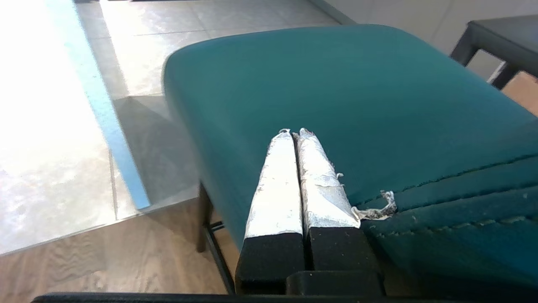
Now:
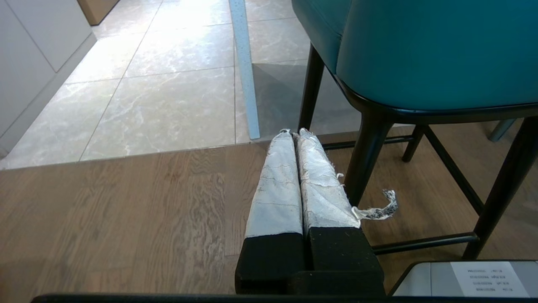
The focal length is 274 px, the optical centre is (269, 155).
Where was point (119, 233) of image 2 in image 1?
out of view
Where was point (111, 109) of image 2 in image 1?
out of view
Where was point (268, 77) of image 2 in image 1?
[152, 115]
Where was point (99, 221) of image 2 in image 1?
out of view
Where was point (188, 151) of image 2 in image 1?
[44, 245]
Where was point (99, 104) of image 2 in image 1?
out of view
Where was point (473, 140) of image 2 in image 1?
hidden
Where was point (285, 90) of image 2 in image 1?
[175, 133]
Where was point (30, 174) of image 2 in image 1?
out of view
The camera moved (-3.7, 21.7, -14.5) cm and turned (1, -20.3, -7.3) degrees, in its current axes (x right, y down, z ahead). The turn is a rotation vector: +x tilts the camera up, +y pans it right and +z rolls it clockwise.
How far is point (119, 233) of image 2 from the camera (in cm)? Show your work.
In image 1: out of view, so can't triangulate
Depth by eye ≈ 84.9 cm
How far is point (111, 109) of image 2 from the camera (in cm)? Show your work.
In image 1: out of view, so can't triangulate
Depth by eye ≈ 127.7 cm
